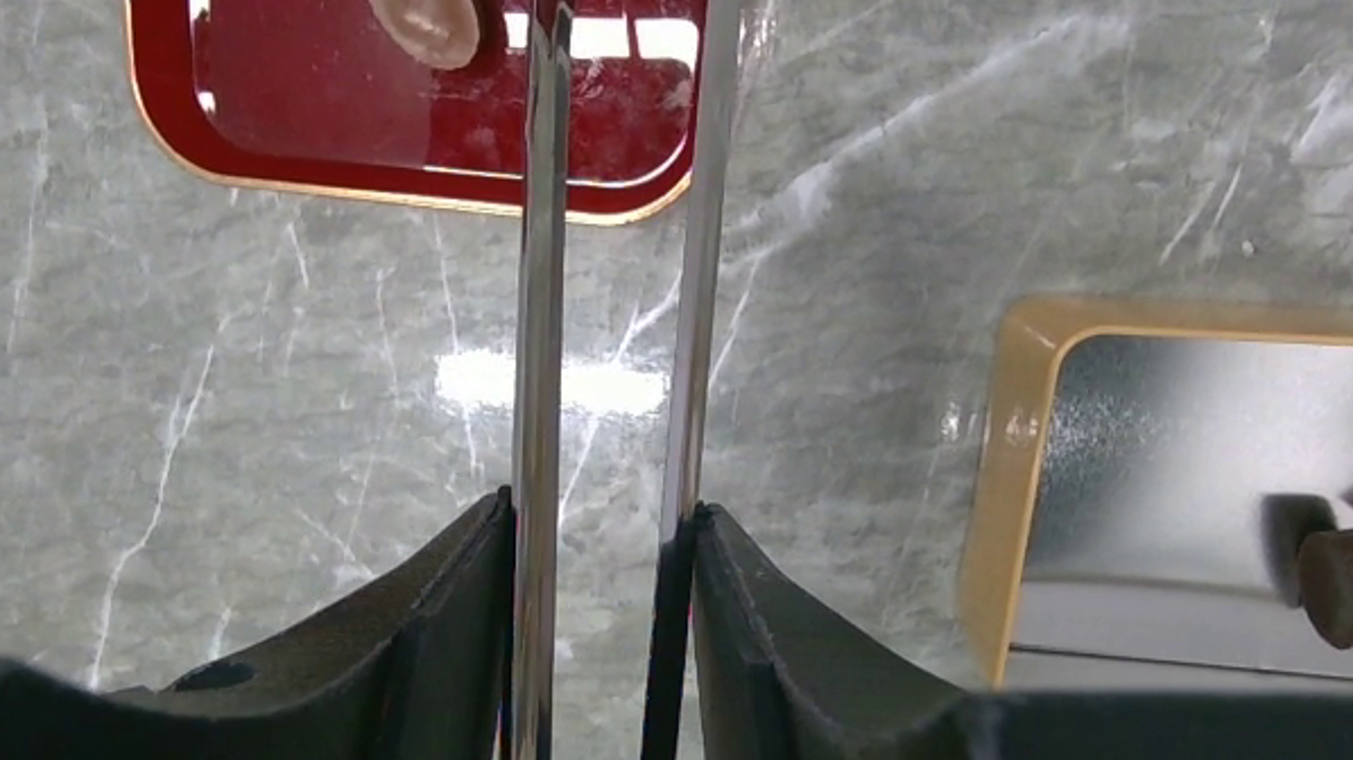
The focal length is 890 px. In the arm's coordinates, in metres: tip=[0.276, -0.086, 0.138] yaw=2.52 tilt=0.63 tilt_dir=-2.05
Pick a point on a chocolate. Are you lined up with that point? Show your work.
Chocolate: at (424, 5)
Where the gripper would land, going straight down: (668, 363)
Offset right in the image ≈ -0.063 m
Offset up in the image ≈ 0.100 m
Image right, in the arm's axes = (cos(yaw), sin(yaw)) = (cos(2.52), sin(2.52)) = (-0.813, 0.582)
Image up, in the arm's axes = (-sin(yaw), cos(yaw)) = (-0.582, -0.813)
Move = offset right * image right + offset up * image up = -0.063 * (-0.813, 0.582) + 0.100 * (-0.582, -0.813) = (-0.007, -0.118) m
New position = tip + move = (0.276, -0.086) + (-0.007, -0.118) = (0.269, -0.204) m
Distance to move = sqrt((-0.007)^2 + (-0.118)^2) = 0.118 m
Lined up (within 0.02 m)? 0.118 >= 0.02, so no
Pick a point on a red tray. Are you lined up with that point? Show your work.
Red tray: at (272, 84)
Where the gripper would land, going straight down: (668, 363)
Offset right in the image ≈ -0.119 m
Offset up in the image ≈ 0.083 m
Image right, in the arm's axes = (cos(yaw), sin(yaw)) = (cos(2.52), sin(2.52)) = (-0.813, 0.582)
Image up, in the arm's axes = (-sin(yaw), cos(yaw)) = (-0.582, -0.813)
Move = offset right * image right + offset up * image up = -0.119 * (-0.813, 0.582) + 0.083 * (-0.582, -0.813) = (0.048, -0.137) m
New position = tip + move = (0.276, -0.086) + (0.048, -0.137) = (0.324, -0.223) m
Distance to move = sqrt(0.048^2 + (-0.137)^2) = 0.145 m
Lined up (within 0.02 m)? 0.145 >= 0.02, so no
